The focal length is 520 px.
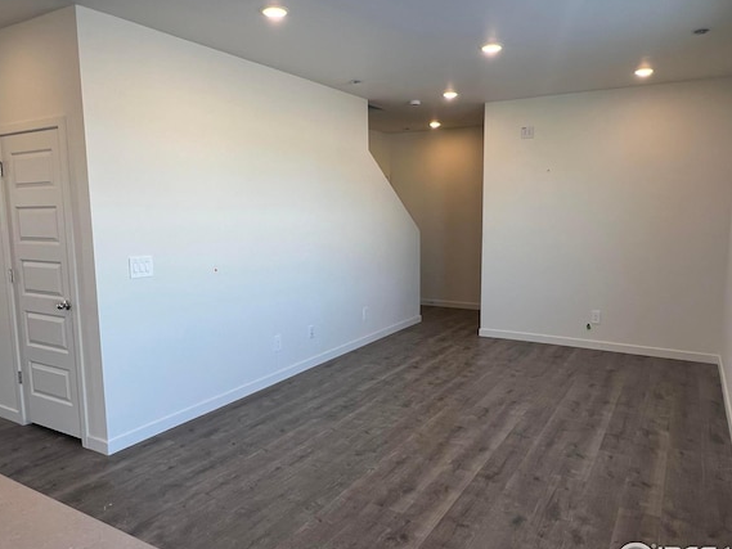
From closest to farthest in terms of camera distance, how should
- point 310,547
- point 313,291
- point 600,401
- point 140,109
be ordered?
point 310,547, point 140,109, point 600,401, point 313,291

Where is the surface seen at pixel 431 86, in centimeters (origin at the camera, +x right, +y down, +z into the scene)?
(65, -186, 523)

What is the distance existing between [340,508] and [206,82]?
3.06 metres

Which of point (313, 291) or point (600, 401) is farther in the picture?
point (313, 291)

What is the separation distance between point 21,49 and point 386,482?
11.5 feet

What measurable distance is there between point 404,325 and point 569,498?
13.6 ft

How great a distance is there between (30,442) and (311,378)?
7.22 feet

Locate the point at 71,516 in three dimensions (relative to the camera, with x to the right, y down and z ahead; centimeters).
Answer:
(-63, 52, 111)

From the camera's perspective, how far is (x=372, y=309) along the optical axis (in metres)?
6.13

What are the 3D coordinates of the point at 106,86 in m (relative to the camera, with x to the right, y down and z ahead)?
(-1.59, -1.15, 3.22)

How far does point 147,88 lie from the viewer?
3470mm

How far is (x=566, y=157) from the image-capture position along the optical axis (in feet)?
18.6

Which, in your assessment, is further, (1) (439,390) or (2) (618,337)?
(2) (618,337)

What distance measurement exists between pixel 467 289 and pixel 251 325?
4589 millimetres

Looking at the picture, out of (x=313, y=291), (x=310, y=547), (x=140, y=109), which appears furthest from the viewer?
(x=313, y=291)

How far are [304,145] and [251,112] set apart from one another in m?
0.73

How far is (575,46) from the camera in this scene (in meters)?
3.95

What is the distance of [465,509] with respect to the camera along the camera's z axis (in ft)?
8.77

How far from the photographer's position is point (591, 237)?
5.64 m

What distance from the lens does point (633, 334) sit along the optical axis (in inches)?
218

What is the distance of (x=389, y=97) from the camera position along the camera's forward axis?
5.72 m

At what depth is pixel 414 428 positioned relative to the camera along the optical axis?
145 inches

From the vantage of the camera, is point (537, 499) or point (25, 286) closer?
point (537, 499)
